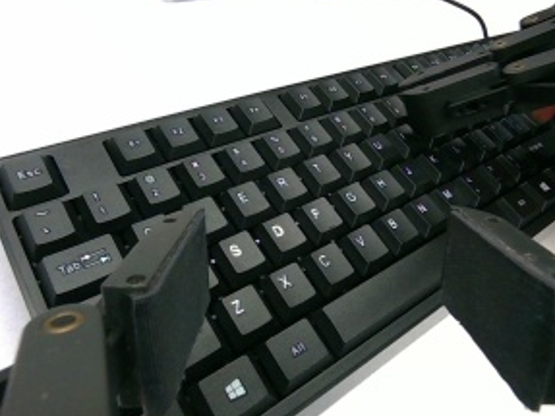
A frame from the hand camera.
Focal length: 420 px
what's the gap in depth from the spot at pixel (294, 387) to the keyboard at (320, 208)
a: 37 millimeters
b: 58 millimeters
a: 37 millimeters
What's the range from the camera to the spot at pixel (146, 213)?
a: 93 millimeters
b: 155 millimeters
b: 155 millimeters
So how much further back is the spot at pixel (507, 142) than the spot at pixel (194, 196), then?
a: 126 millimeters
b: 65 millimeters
b: 65 millimeters
